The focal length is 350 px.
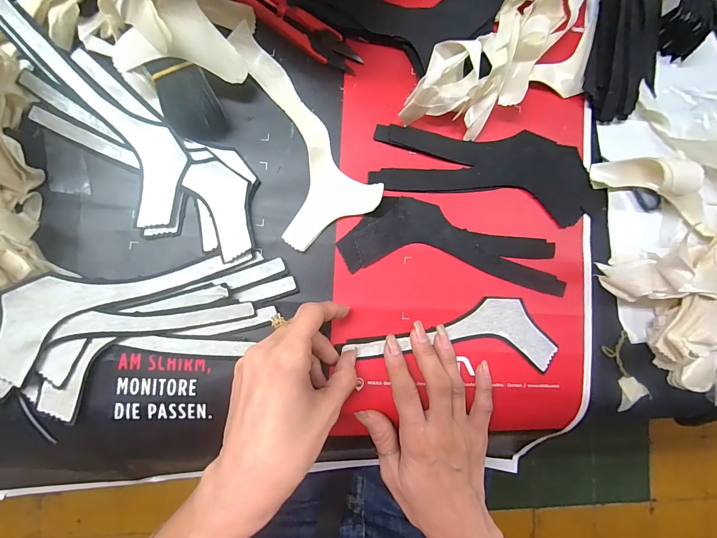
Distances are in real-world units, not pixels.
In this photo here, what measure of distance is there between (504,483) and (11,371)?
4.148 ft

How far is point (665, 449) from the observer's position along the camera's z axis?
1.088 metres

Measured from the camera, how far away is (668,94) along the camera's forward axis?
1.087 ft

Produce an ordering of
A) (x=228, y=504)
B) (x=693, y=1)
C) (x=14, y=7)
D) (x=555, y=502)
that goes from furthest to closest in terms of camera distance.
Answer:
(x=555, y=502)
(x=693, y=1)
(x=14, y=7)
(x=228, y=504)

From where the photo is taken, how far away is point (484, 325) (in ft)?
0.974

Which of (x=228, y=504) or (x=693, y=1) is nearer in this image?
(x=228, y=504)

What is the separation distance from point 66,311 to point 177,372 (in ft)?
0.282

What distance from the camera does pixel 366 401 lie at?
0.282 meters

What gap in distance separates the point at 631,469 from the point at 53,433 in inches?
57.88

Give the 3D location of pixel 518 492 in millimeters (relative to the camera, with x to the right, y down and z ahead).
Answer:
(497, 695, 1081)

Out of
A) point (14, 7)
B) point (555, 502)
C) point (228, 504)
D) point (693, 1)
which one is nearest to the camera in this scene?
point (228, 504)

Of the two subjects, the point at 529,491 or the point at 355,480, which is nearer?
the point at 355,480

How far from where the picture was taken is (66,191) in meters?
0.264

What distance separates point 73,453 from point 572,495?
129.1 centimetres

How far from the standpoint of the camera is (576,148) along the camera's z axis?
0.316 meters

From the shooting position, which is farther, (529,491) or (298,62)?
(529,491)

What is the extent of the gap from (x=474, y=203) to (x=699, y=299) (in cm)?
19.4

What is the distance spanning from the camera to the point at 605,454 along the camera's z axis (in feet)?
3.612

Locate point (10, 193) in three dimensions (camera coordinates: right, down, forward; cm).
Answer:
(-24.7, -5.4, 24.7)

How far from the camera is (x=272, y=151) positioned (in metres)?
0.285

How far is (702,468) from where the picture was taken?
111.2 centimetres

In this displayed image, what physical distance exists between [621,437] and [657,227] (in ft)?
3.682

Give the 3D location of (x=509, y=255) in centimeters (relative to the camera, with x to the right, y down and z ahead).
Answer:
(13.2, -1.2, 30.2)
